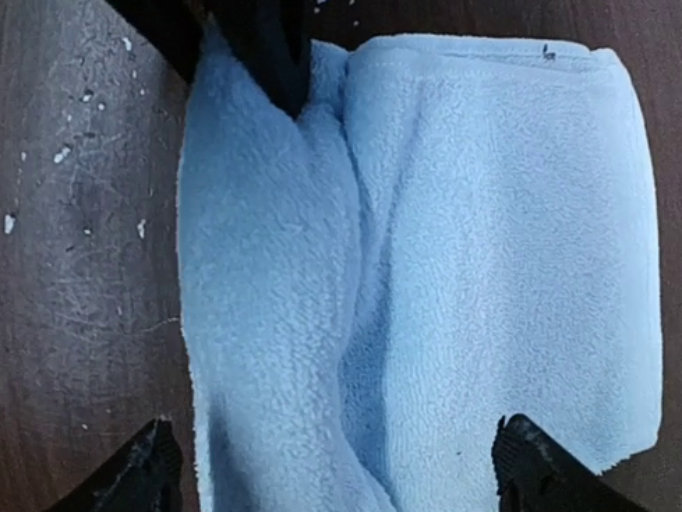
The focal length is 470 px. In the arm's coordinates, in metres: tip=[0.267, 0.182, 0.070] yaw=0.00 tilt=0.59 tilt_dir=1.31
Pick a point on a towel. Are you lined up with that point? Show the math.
Towel: pixel (417, 262)
Where the gripper would land: (331, 433)
Error right in the image ~ 0.034 m
Error up in the image ~ 0.040 m
Image right, in the arm's axes = (cos(yaw), sin(yaw)) = (cos(0.00), sin(0.00)) = (1.000, 0.000)
Image up, in the arm's axes = (-sin(yaw), cos(yaw)) = (0.000, 1.000)
Move = error right * image right + error up * image up = 0.034 * (1.000, 0.000) + 0.040 * (0.000, 1.000) = (0.034, 0.040) m
New position = tip + move = (0.267, 0.182) + (0.034, 0.040) = (0.301, 0.222) m
Length of the move = sqrt(0.034**2 + 0.040**2) = 0.052 m
Lined up (within 0.02 m)? 0.052 >= 0.02, so no
